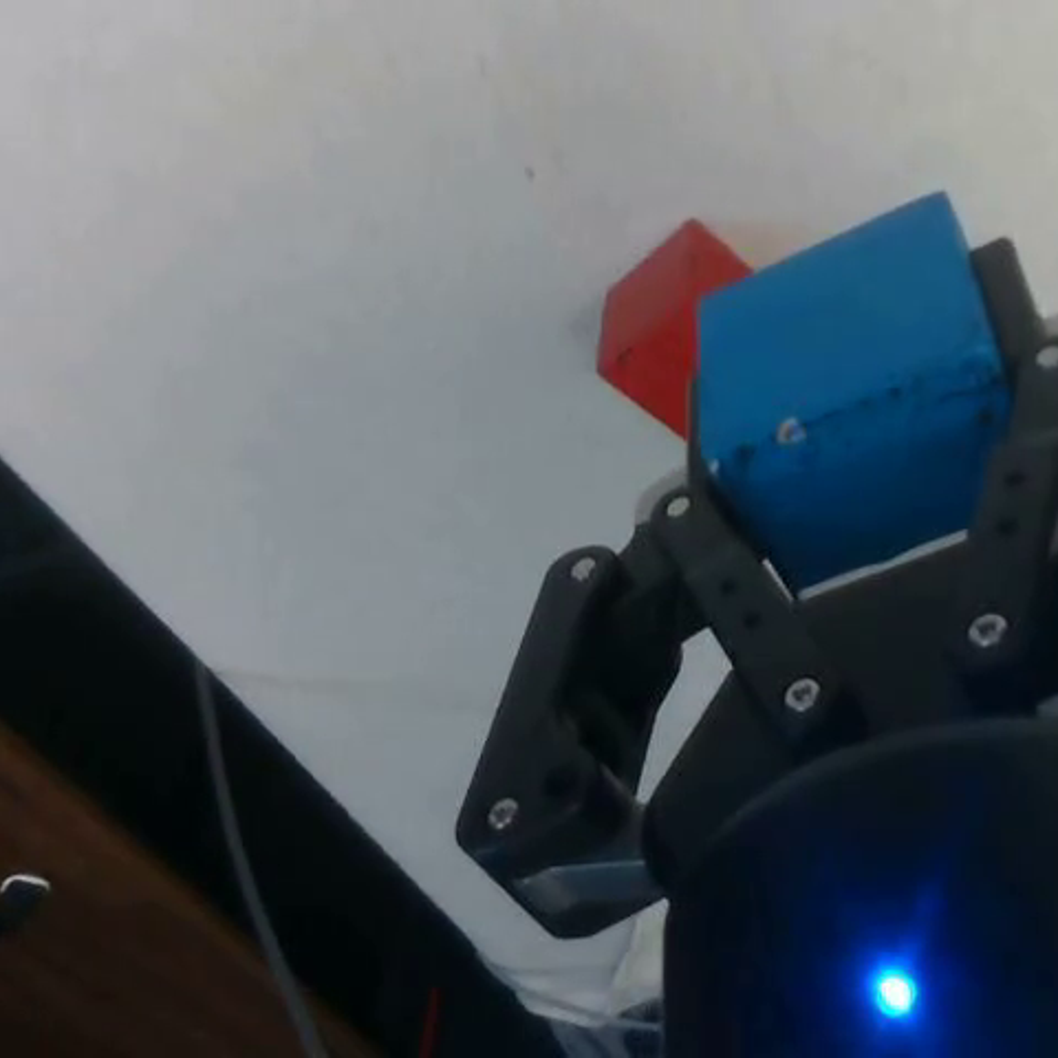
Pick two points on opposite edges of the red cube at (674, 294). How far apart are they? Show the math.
True size ~ 7.0 cm
Edges: (632, 400), (702, 224)
Apparent size = sqrt((702 - 632)**2 + (400 - 224)**2) = 189 px
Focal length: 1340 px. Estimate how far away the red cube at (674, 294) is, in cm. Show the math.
Depth = focal length * true size / apparent size = 1340 * 7.0 / 189 = 49.6 cm
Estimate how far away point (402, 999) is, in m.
1.17
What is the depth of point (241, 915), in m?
1.01
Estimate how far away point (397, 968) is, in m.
1.11
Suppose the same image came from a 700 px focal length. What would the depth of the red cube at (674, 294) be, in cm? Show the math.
Depth = focal length * true size / apparent size = 700 * 7.0 / 189 = 25.9 cm
